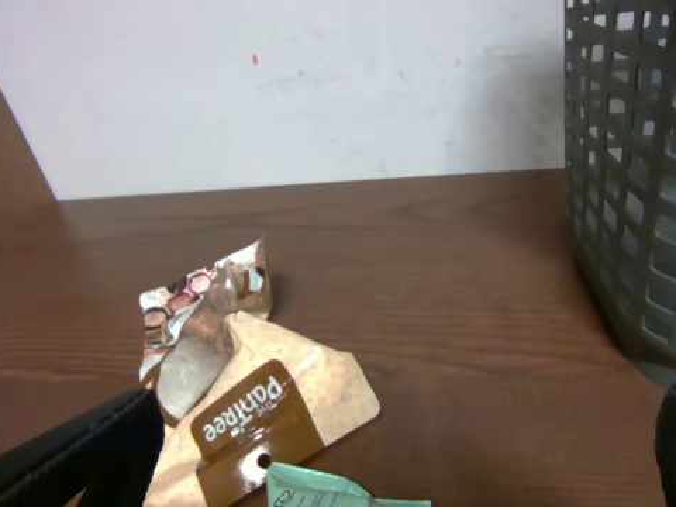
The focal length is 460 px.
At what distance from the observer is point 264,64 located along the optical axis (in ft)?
1.865

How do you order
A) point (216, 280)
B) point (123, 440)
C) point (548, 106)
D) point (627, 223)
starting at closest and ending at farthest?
1. point (123, 440)
2. point (627, 223)
3. point (216, 280)
4. point (548, 106)

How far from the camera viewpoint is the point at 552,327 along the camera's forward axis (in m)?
0.338

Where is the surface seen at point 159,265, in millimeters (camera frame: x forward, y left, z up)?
(512, 191, -13)

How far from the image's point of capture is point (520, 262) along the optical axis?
1.358 feet

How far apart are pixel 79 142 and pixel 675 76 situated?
70.4cm

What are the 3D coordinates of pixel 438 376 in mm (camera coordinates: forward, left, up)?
(316, -71, -87)

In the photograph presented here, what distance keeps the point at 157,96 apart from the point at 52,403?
40.7 cm

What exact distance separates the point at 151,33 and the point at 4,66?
0.210m

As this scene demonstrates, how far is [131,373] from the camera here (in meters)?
0.372

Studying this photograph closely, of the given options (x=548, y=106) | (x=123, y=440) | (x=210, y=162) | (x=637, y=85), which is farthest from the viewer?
(x=210, y=162)

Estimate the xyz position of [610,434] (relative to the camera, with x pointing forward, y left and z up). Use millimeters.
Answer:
(256, -161, -107)

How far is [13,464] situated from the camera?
0.067 m

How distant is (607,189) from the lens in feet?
0.917

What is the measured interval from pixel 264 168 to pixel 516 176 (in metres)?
0.340

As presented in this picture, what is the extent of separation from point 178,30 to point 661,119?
0.540 metres

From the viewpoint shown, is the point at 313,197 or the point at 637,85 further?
the point at 313,197

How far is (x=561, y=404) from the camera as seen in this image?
27.9cm

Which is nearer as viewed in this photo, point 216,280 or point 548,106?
point 216,280

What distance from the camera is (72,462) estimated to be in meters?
0.073

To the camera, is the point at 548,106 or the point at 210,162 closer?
the point at 548,106

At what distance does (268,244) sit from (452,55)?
308 millimetres

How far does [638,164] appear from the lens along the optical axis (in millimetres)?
232
